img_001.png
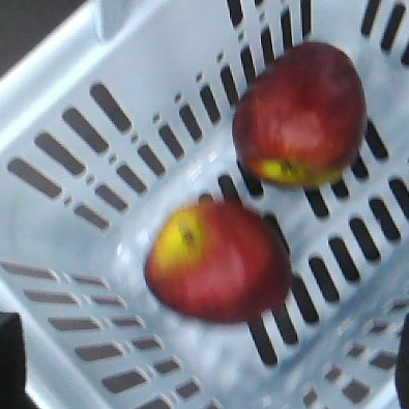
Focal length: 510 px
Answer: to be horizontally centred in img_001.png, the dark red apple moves left.
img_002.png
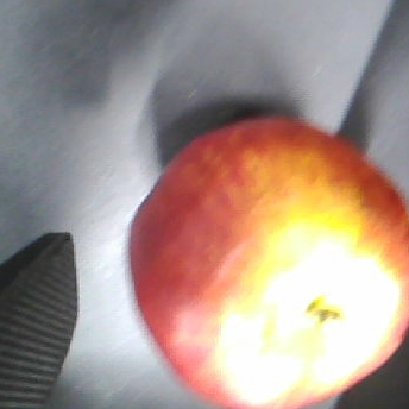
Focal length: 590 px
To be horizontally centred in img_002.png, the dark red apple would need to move left.
